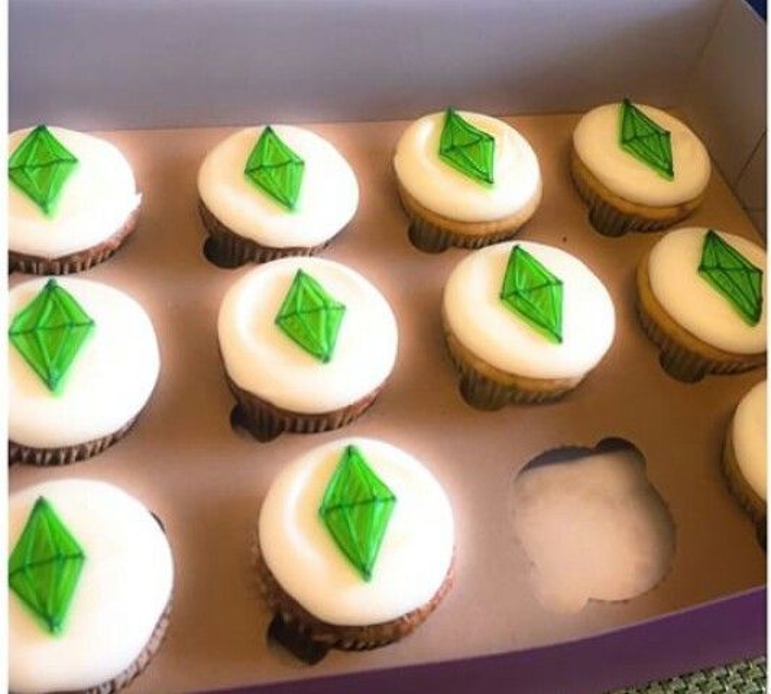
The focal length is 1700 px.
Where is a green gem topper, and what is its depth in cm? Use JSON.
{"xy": [45, 566], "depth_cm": 58.2}
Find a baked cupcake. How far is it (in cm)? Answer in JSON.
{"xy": [353, 545], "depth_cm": 60.2}
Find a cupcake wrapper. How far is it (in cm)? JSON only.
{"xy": [337, 632], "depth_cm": 60.5}
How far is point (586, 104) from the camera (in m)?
0.803
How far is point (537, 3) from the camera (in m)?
0.749
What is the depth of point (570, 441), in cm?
68.4
